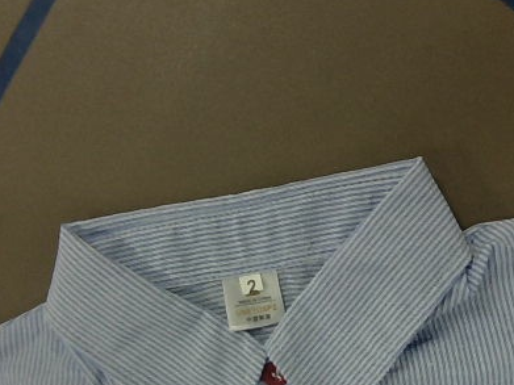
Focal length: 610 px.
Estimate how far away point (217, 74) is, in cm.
27.3
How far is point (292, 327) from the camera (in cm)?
26.7
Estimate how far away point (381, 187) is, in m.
0.265
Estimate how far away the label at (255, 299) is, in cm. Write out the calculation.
True span ≈ 2.6 cm
Opposite edges: (225, 304), (281, 296)
Apparent span = √((281 - 225)² + (304 - 296)²) = 57 px
Depth = focal length × true span / apparent span = 610 × 2.6 / 57 = 27.8 cm
